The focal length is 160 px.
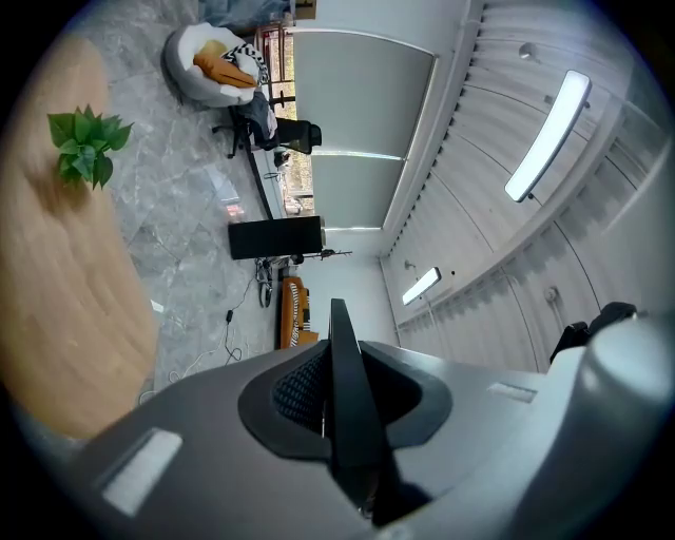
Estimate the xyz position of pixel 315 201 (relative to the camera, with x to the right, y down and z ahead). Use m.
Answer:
(-0.442, -1.217, 2.855)

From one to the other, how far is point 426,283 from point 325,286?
7.895ft

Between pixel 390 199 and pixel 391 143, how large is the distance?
44.11 inches

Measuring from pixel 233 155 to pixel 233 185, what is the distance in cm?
33.9

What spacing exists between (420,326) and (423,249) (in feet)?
4.80

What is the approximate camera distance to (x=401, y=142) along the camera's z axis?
200.6 centimetres

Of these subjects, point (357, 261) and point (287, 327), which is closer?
point (287, 327)

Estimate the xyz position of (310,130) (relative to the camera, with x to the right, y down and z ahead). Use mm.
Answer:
(-362, -1721, 1626)

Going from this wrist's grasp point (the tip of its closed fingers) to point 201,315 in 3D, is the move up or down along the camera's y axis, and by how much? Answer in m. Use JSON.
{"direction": "down", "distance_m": 0.346}

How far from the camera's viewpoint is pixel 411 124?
5.736ft

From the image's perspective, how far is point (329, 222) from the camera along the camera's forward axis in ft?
10.95

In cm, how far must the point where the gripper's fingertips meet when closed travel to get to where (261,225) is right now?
167.5

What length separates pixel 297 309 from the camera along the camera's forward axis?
3.25 m

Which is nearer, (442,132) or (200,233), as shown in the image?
(200,233)

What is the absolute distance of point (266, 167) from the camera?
6.474ft

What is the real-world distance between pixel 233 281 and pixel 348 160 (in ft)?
7.73

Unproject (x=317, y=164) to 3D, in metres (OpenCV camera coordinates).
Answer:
(-0.336, -1.614, 2.237)

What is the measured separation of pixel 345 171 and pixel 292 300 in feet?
8.47

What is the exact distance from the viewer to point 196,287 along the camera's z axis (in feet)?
3.25

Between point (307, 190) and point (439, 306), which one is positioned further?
point (307, 190)

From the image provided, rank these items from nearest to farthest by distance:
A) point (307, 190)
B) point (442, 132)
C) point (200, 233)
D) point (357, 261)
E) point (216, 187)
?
point (200, 233) < point (216, 187) < point (442, 132) < point (307, 190) < point (357, 261)

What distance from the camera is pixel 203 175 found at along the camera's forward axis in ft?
3.28

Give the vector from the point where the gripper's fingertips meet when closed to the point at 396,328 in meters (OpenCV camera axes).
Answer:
(1.308, 1.394, 3.321)

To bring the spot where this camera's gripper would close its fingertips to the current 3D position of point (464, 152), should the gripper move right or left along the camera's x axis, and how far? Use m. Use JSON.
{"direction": "right", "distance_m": 1.559}

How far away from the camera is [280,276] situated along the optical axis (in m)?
3.34

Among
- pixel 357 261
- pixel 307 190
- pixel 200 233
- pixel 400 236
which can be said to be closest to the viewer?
pixel 200 233

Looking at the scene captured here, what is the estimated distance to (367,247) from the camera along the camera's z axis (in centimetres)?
396.8
